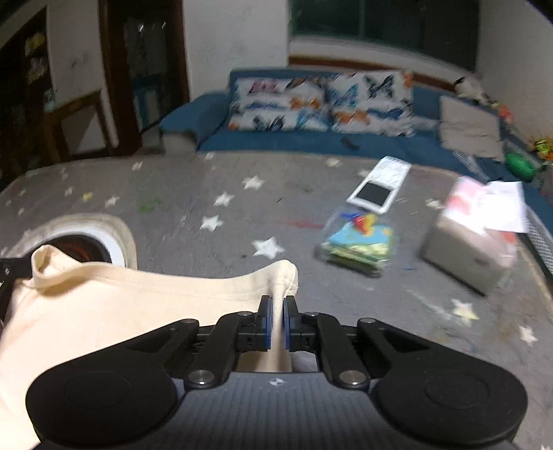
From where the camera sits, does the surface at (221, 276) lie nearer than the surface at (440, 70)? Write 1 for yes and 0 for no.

1

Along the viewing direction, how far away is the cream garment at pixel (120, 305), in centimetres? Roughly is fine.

17 centimeters

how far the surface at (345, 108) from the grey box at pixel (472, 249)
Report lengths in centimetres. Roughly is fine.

159 centimeters

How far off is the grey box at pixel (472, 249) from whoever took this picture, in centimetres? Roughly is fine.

18 centimeters

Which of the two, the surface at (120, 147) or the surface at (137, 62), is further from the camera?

The surface at (137, 62)

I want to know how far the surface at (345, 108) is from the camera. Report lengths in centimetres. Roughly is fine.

148 centimeters

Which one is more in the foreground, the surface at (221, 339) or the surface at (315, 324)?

The surface at (221, 339)

